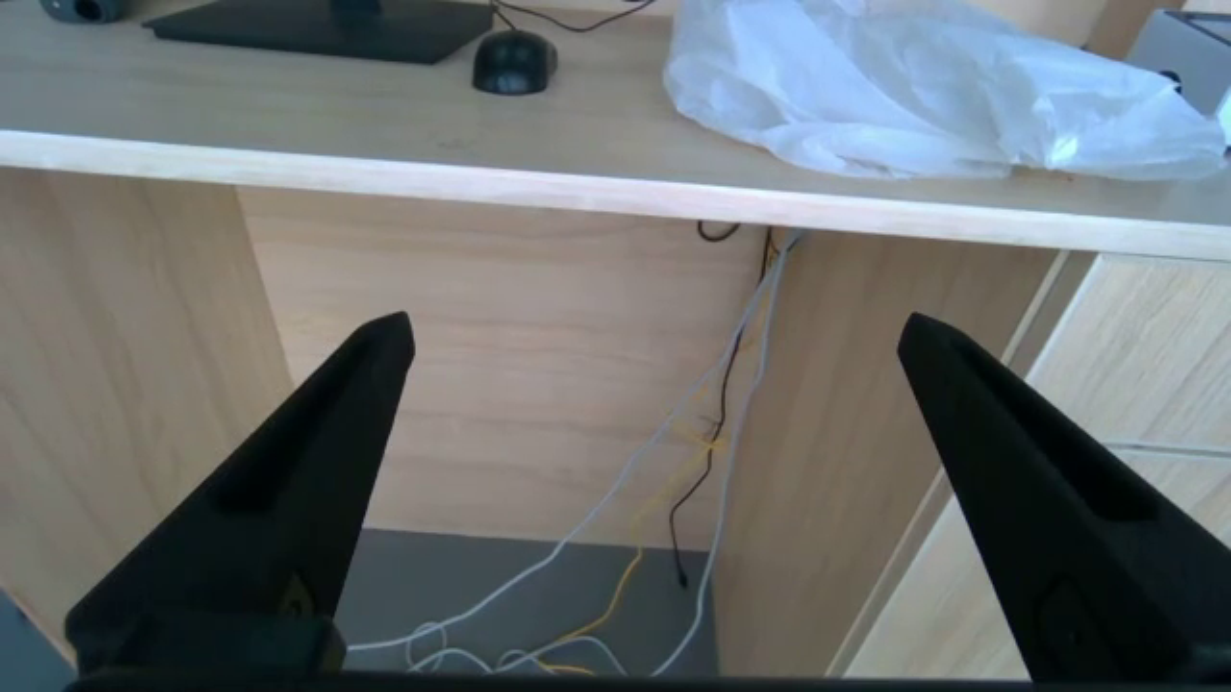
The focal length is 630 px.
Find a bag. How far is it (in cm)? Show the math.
Position in the image: (878, 87)
Edge pixels: (666, 87), (1176, 91)
Span in the image = sqrt((1176 - 666)**2 + (91 - 87)**2) = 510 px
Actual span ~ 24.7 cm
Distance from the camera = focal length * actual span / span in the image = 630 * 24.7 / 510 = 30.5 cm
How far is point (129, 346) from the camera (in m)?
0.679
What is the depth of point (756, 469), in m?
0.909
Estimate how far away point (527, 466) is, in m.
1.114
